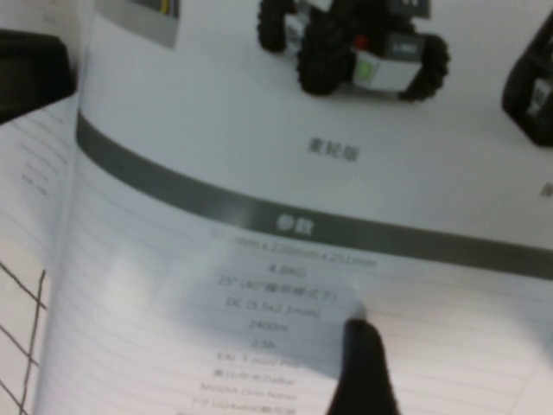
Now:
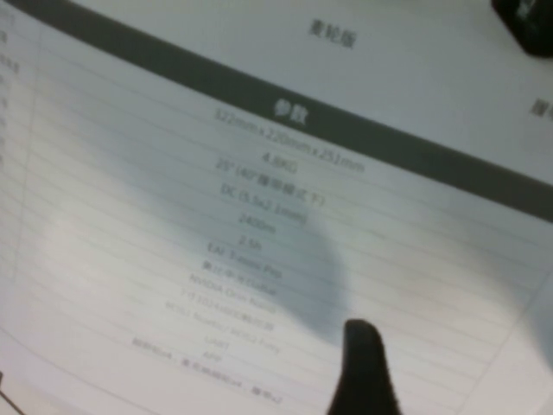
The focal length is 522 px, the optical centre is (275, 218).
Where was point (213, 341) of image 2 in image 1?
out of view
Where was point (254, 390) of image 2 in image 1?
out of view
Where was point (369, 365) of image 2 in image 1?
on the gripper
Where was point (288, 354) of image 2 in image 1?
out of view
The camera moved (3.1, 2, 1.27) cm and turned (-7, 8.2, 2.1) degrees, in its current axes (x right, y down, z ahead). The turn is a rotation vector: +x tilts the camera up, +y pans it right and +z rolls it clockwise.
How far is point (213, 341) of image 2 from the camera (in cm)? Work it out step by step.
Match in image 1: out of view, so can't triangulate
Depth ≈ 14.1 cm
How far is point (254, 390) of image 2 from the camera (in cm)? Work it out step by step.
Match in image 1: out of view, so can't triangulate
Depth ≈ 14.4 cm
